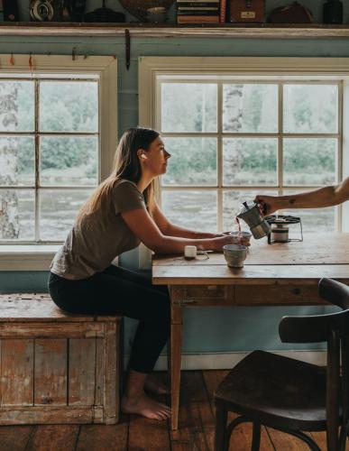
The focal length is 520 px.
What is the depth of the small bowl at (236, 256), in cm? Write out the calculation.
Edge pixels: (223, 253), (247, 253)
True size ≈ 11.6 cm
Apparent size = 247 - 223 = 24 px
Distance = focal length · true size / apparent size = 520 · 11.6 / 24 = 251.3 cm
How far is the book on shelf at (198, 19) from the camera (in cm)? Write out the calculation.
Edge pixels: (176, 19), (219, 20)
True size ≈ 25.5 cm
Apparent size = √((219 - 176)² + (20 - 19)²) = 43 px
Distance = focal length · true size / apparent size = 520 · 25.5 / 43 = 308.4 cm
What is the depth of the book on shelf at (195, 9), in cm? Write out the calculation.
Edge pixels: (177, 9), (219, 9)
True size ≈ 25.0 cm
Apparent size = 219 - 177 = 42 px
Distance = focal length · true size / apparent size = 520 · 25.0 / 42 = 309.5 cm
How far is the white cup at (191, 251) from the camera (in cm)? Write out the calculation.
Edge pixels: (190, 245), (190, 259)
True size ≈ 7.2 cm
Apparent size = 259 - 245 = 14 px
Distance = focal length · true size / apparent size = 520 · 7.2 / 14 = 267.4 cm
